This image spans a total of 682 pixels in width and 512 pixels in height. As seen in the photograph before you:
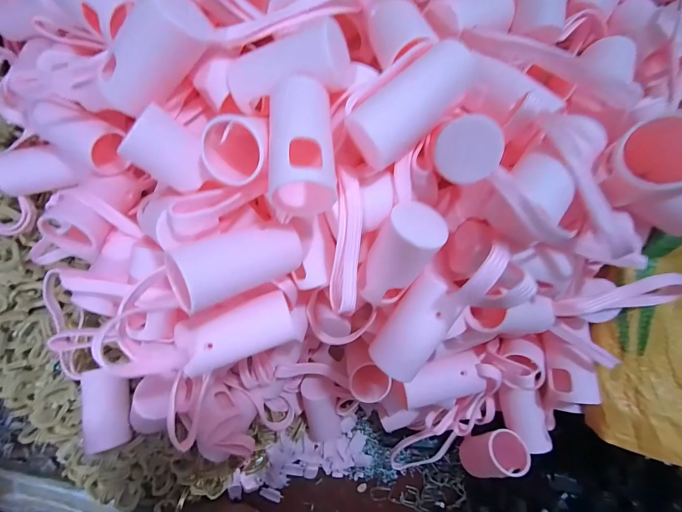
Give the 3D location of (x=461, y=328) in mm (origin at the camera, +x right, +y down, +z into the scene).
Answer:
(78, 47, 200)

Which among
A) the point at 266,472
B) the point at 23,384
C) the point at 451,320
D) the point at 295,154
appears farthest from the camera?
the point at 266,472

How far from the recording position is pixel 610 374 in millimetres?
232

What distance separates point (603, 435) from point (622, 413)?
23 millimetres

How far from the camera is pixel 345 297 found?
167mm

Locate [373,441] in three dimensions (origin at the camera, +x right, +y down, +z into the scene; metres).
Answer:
(0.034, 0.196, 0.325)

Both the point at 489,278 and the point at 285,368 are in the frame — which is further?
the point at 285,368

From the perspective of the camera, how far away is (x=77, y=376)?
0.242 metres

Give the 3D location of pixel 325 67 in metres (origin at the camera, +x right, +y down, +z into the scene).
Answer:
(-0.008, -0.096, 0.157)

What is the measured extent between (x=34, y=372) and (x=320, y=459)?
0.919ft

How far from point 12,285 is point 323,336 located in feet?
0.861

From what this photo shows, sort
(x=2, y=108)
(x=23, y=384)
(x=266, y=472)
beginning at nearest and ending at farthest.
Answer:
(x=2, y=108) → (x=23, y=384) → (x=266, y=472)

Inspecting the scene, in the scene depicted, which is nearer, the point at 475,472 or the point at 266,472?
the point at 475,472

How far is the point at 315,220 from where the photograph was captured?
176 mm

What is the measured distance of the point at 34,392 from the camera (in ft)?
0.891

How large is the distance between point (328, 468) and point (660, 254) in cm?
34.9

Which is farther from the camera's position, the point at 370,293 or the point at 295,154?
the point at 370,293

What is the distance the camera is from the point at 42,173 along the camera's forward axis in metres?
0.223

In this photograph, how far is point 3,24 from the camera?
0.227 meters

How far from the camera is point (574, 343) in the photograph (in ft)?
0.728

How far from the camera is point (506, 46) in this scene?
17.4 cm

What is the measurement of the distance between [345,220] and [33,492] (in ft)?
1.478

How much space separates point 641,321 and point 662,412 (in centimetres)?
6.3
